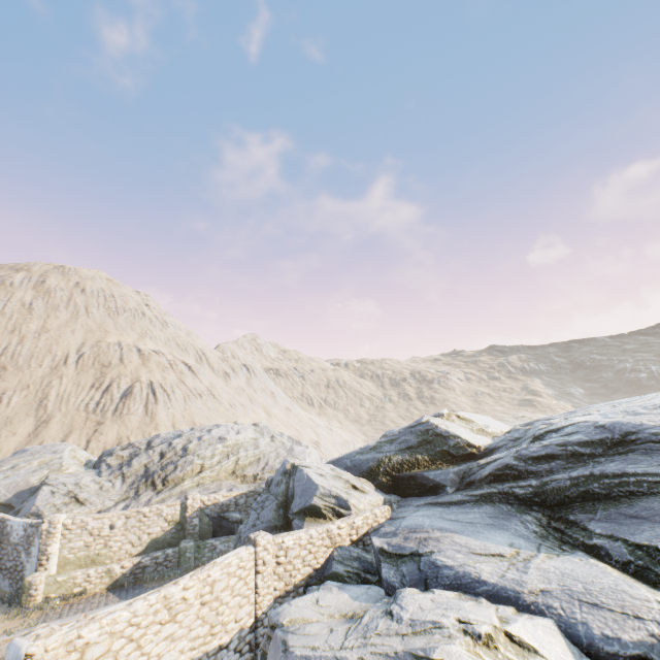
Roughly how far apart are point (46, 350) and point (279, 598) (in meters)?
68.1

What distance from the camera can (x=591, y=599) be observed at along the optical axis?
668 centimetres

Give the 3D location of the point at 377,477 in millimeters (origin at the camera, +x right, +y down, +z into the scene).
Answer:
(2593, 8002, 17844)

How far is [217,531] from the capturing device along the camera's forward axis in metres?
18.3

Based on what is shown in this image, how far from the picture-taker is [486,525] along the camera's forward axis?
36.7 feet

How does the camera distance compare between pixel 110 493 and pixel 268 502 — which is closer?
pixel 268 502

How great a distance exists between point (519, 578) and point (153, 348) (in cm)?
7806

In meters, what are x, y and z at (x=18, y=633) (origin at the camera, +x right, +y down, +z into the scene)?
(-11.20, 10.91, 11.85)

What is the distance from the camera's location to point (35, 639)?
6.41 metres

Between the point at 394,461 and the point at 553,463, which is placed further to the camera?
the point at 394,461

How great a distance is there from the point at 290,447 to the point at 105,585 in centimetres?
1555

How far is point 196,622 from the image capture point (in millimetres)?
9086

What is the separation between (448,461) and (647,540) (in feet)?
33.9

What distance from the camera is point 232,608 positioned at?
9.96 meters

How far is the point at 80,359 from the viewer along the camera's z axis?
59.0 metres

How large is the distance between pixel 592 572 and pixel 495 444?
33.8 ft

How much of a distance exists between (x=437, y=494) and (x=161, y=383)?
55.1 meters

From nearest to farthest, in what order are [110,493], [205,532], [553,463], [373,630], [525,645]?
1. [525,645]
2. [373,630]
3. [553,463]
4. [205,532]
5. [110,493]

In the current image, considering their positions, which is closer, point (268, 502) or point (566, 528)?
point (566, 528)

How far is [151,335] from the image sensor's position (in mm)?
79188

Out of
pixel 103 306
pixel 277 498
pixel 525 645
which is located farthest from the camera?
pixel 103 306

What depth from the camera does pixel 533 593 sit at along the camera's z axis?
7.20 meters

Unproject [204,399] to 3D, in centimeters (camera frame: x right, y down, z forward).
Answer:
(-2359, 1310, 6212)
